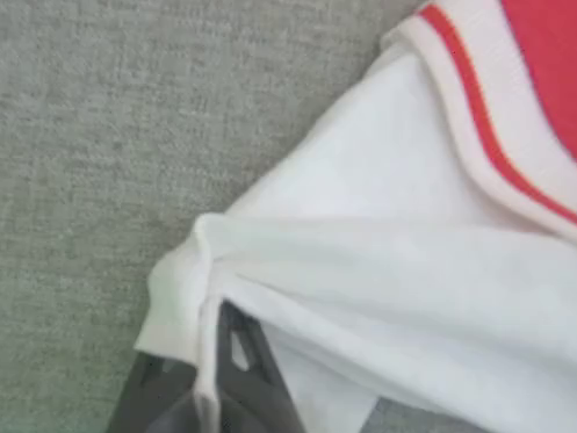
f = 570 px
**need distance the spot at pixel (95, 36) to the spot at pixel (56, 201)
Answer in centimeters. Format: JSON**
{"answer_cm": 3.1}

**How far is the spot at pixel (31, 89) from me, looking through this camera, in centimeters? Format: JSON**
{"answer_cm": 9.6}

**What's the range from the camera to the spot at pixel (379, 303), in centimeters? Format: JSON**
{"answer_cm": 10.1}

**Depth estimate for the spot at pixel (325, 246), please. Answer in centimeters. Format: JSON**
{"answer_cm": 9.9}

